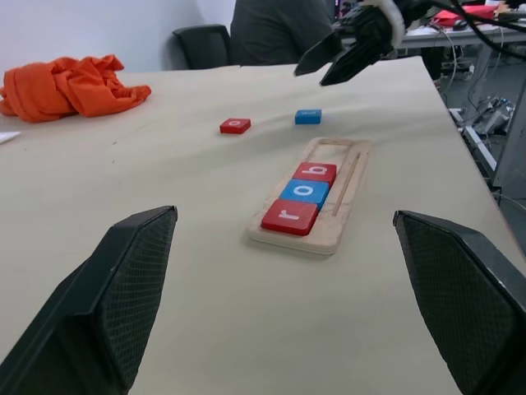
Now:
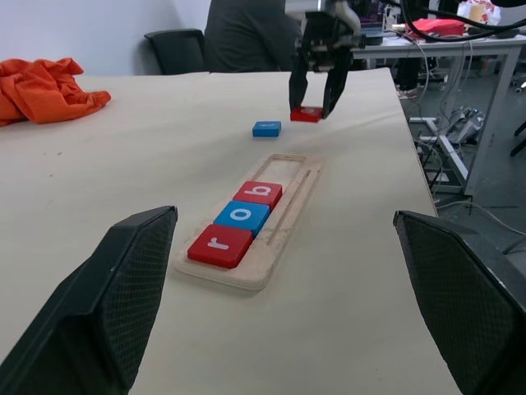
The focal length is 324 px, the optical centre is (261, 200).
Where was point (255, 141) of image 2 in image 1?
[297, 128]
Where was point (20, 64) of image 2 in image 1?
[68, 62]
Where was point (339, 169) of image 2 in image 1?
[386, 152]
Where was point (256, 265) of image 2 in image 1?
[326, 233]
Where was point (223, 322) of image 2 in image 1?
[304, 281]
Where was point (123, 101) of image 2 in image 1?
[163, 95]
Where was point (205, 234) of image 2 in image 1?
[274, 207]
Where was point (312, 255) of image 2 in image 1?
[375, 225]
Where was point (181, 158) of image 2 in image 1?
[231, 144]
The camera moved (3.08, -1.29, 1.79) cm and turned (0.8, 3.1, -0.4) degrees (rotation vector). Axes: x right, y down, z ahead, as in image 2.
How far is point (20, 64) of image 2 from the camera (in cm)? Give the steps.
Match in image 1: (68, 62)
Lens distortion: too large to triangulate
Depth by eye ≈ 46.9 cm
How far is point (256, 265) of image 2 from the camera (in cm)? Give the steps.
Match in image 1: (326, 233)
Lens distortion: small
With the camera's turn undone = (326, 233) rotated by (-0.8, -3.1, 0.4) degrees = (308, 238)
Disparity in x = 308 − 256 = 52 px
Pixels from centre = 308 − 261 = 47 px
Depth = (focal length × move right − pixels from centre × move ahead) / disparity = (324 × 3.08 − 47 × 1.79) / 52 = (997.92 − 84.13) / 52 = 913.79 / 52 = 17.6 cm
